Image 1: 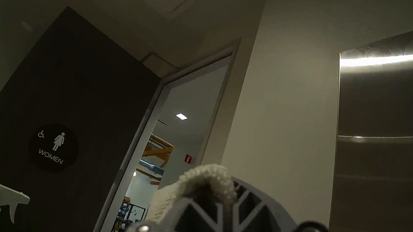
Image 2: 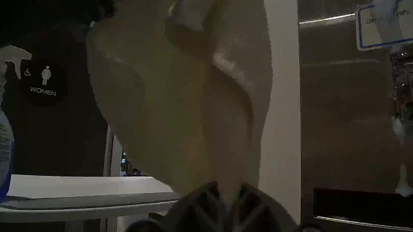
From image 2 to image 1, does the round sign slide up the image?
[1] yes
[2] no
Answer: 2
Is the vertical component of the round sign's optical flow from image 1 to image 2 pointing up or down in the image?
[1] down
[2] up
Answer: 2
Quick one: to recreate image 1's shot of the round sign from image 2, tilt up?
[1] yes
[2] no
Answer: 1
